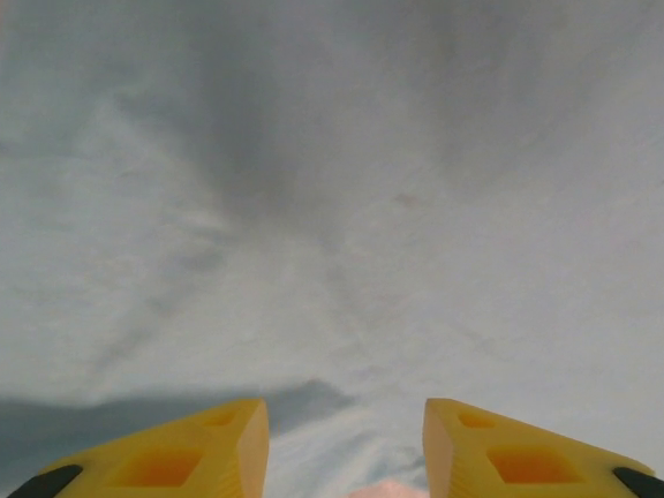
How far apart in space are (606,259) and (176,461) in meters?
0.168

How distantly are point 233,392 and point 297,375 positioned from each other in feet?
0.083

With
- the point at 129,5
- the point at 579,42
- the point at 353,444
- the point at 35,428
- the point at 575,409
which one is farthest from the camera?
the point at 575,409

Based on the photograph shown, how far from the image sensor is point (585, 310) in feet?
0.609

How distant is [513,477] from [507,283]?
0.108 meters

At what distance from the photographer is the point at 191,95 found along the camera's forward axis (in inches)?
4.51

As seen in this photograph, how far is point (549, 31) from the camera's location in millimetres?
123

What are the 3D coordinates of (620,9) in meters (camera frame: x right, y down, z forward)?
(0.080, -0.066, 0.123)

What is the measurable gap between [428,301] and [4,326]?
0.458 ft

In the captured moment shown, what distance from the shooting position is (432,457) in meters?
0.086

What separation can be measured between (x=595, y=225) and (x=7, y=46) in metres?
0.183

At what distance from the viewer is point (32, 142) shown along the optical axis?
114mm

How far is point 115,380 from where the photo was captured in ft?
0.521

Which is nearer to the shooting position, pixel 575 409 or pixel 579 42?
pixel 579 42

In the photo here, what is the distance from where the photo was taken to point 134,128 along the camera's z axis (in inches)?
4.58

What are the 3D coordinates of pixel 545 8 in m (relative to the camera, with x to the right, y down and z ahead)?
(0.057, -0.064, 0.119)

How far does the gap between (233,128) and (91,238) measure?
5.2cm

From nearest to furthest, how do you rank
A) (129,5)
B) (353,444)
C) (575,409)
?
(129,5)
(353,444)
(575,409)

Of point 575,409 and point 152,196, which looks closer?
point 152,196

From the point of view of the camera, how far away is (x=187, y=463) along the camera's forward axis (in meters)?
0.071

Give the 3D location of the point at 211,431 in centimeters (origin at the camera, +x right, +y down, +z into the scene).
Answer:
(-2.0, 3.0, 7.5)

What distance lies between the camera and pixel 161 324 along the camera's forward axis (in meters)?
0.150
